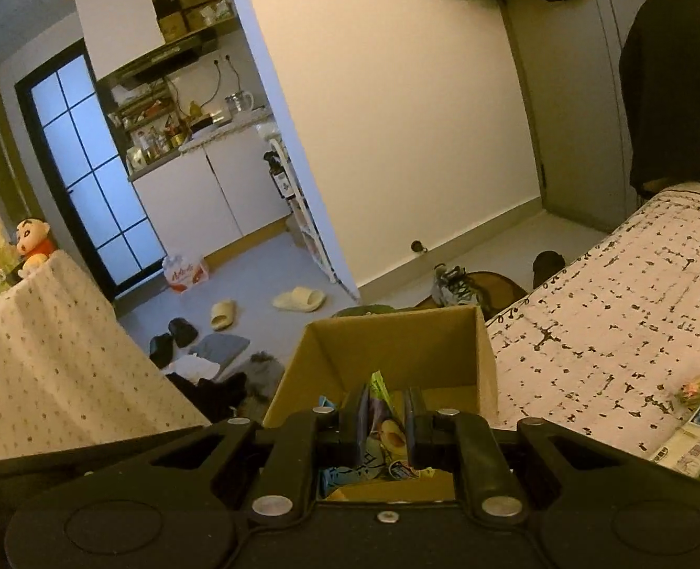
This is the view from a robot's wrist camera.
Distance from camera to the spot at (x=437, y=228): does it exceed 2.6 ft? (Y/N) Y
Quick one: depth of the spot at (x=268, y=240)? roughly 7.7 ft
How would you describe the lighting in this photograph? The room is dimly lit with a warm tone, while bluish light shows through the glazed door.
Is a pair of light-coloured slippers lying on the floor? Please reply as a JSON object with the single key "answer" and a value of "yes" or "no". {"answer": "yes"}
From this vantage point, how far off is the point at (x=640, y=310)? roughly 1.1 ft
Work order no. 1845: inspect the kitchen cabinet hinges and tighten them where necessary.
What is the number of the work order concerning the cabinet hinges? Work order no. 1845
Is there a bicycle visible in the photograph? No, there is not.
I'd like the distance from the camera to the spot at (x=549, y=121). roughly 4.2 ft
